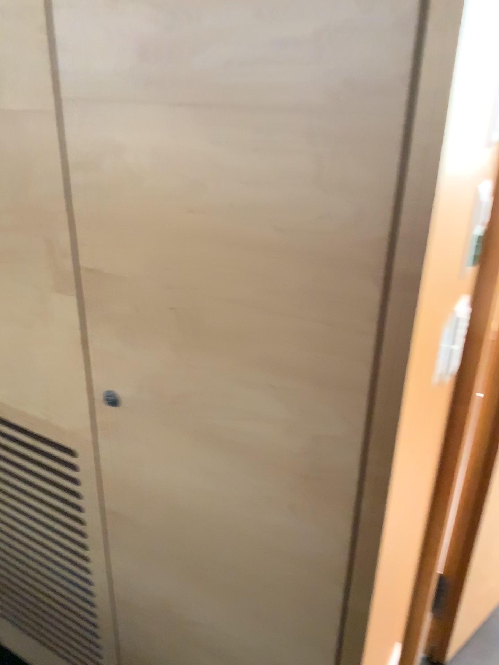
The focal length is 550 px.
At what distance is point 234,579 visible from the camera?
3.32ft

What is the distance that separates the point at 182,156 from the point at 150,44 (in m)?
0.14

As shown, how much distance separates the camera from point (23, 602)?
1524 millimetres

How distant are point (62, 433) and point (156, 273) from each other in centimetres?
48

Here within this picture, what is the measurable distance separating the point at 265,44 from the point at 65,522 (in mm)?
1088

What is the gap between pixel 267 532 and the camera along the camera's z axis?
36.4 inches

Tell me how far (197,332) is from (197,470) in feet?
0.87

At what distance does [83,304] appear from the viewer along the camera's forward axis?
0.96 meters

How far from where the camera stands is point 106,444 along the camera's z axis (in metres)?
1.07

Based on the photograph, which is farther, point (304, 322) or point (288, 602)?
point (288, 602)

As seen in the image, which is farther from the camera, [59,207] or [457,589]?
[457,589]

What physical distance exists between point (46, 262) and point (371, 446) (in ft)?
2.08

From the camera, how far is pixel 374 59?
23.3 inches

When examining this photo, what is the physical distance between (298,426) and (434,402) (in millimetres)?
320

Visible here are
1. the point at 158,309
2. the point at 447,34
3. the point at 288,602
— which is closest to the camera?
the point at 447,34

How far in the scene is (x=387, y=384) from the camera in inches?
28.3

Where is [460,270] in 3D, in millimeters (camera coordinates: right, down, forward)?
(358, -93, 934)

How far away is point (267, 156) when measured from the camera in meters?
0.69

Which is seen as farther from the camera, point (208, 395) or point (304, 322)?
point (208, 395)

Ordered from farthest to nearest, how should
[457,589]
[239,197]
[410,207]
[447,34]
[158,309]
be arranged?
1. [457,589]
2. [158,309]
3. [239,197]
4. [410,207]
5. [447,34]

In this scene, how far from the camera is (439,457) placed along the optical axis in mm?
1257

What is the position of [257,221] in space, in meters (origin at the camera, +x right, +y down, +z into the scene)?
(0.01, -0.14, 0.73)

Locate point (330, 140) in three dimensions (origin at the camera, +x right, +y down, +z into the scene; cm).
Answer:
(10, -22, 65)
